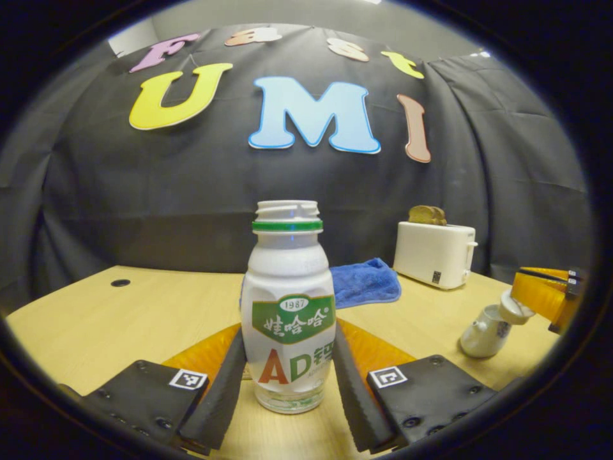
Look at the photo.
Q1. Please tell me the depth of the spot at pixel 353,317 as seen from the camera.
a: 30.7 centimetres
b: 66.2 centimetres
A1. a

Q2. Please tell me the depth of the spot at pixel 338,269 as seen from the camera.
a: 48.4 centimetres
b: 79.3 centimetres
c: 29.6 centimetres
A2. a

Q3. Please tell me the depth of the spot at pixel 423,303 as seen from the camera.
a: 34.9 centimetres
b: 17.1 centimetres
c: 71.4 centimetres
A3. a

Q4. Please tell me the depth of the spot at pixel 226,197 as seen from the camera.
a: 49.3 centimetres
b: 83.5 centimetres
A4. a

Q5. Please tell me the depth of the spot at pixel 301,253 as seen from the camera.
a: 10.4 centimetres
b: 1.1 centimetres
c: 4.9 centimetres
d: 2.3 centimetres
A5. a

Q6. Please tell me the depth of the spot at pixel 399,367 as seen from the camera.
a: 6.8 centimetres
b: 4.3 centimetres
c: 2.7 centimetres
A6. a

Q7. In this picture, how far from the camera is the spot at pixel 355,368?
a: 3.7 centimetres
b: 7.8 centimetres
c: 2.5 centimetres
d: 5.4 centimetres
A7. b

